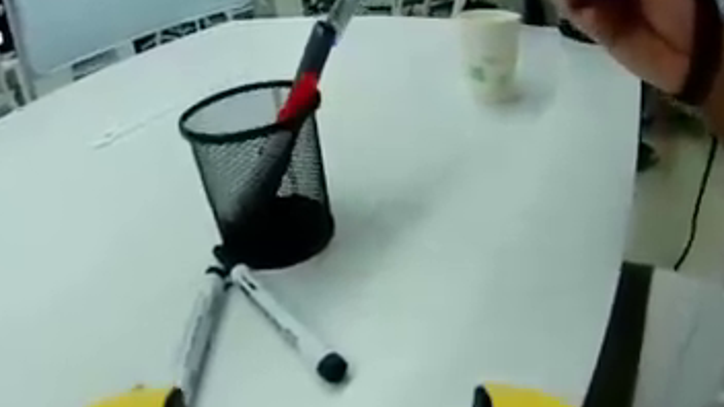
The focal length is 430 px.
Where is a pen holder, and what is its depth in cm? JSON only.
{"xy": [260, 163], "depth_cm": 23.4}
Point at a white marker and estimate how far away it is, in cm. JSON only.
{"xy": [328, 364], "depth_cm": 18.9}
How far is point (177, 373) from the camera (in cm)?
19.1
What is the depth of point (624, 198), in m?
0.274
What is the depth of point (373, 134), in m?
0.421
